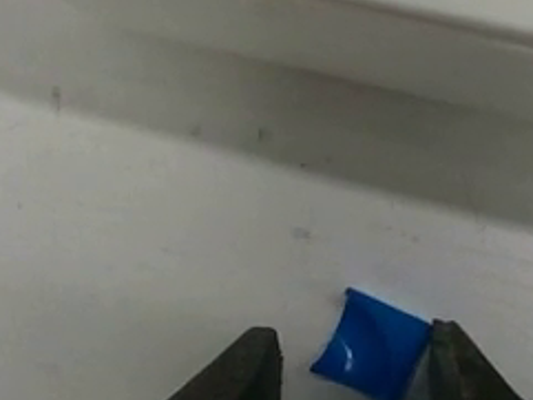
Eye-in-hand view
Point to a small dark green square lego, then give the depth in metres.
Not found
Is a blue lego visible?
Yes
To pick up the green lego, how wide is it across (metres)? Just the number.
Not found
